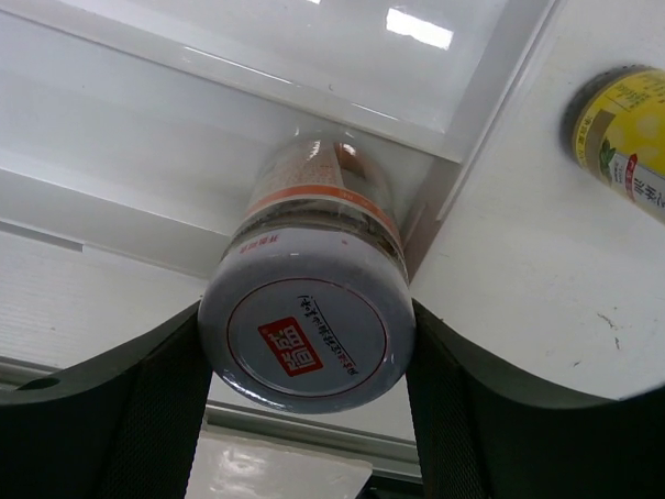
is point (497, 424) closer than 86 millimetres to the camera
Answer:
yes
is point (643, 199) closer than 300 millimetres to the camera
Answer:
yes
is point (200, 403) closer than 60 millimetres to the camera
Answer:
no
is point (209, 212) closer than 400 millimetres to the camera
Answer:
yes
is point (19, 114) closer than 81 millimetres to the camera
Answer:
no
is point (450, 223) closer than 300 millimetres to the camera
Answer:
yes
